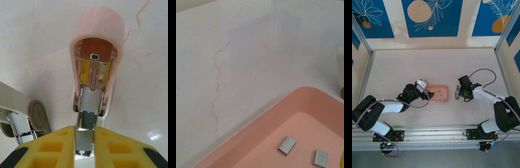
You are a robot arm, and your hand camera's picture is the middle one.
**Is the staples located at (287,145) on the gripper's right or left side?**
Right

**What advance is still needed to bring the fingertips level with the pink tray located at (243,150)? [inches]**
3.0 in

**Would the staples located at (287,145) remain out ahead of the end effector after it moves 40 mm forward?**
Yes

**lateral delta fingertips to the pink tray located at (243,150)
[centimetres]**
Left: 1.2 cm

